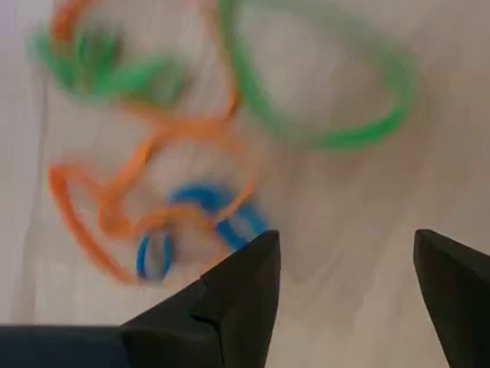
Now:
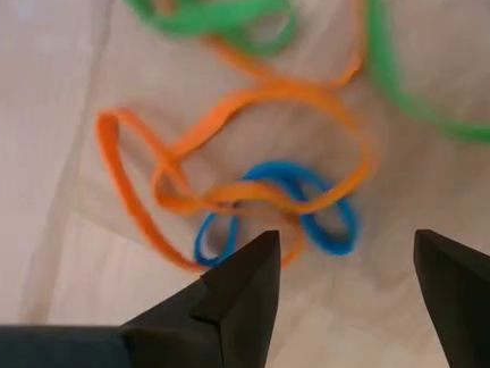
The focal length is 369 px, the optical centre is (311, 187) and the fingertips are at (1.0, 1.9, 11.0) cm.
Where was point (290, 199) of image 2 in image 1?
[208, 213]
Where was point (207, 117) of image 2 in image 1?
[131, 159]
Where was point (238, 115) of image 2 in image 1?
[155, 154]
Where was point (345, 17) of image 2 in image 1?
[219, 67]
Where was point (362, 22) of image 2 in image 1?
[232, 67]
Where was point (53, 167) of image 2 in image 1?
[20, 218]
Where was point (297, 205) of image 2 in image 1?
[214, 217]
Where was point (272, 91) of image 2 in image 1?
[177, 130]
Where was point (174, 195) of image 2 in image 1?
[116, 225]
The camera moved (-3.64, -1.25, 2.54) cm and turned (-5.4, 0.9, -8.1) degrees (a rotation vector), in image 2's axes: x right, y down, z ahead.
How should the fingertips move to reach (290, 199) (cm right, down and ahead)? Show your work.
Match in image 1: (208, 213)
Lens distortion: small
Corrected for the turn = (208, 213) rotated by (5.4, -0.9, 8.1) degrees = (202, 163)
Parallax in x = 202 − 290 = -88 px
Pixels from centre = 202 − 311 = -109 px
Depth = (focal length × move right − pixels from centre × move ahead) ÷ parallax = (369 × (-3.64) − (-109) × 2.54) ÷ (-88) = (-1343.16 − (-276.86)) ÷ (-88) = -1066.3 ÷ (-88) = 12.1 cm
Right of the camera = (x − centre x) × depth ÷ focal length = (290 − 311) × 12.1 ÷ 369 = -0.7 cm
Down from the camera = (y − centre y) × depth ÷ focal length = (199 − 187) × 12.1 ÷ 369 = 0.4 cm
From the fingertips = (right, down, depth) − fingertips = (-0.7, 0.4, 12.1) − (1.0, 1.9, 11.0) = (-1.7, -1.5, 1.1) cm
Is that point where the fingertips would close? maybe
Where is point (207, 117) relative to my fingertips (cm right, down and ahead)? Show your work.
Match in image 1: (131, 159)
Lens distortion: small
Corrected for the turn = (131, 159) rotated by (5.4, -0.9, 8.1) degrees = (129, 97)
Parallax in x = 129 − 207 = -78 px
Pixels from centre = 129 − 311 = -182 px
Depth = (focal length × move right − pixels from centre × move ahead) ÷ parallax = (369 × (-3.64) − (-182) × 2.54) ÷ (-78) = (-1343.16 − (-462.28)) ÷ (-78) = -880.88 ÷ (-78) = 11.3 cm
Right of the camera = (x − centre x) × depth ÷ focal length = (207 − 311) × 11.3 ÷ 369 = -3.2 cm
Down from the camera = (y − centre y) × depth ÷ focal length = (117 − 187) × 11.3 ÷ 369 = -2.1 cm
From the fingertips = (right, down, depth) − fingertips = (-3.2, -2.1, 11.3) − (1.0, 1.9, 11.0) = (-4.2, -4.0, 0.3) cm
Is that point where the fingertips would close? no
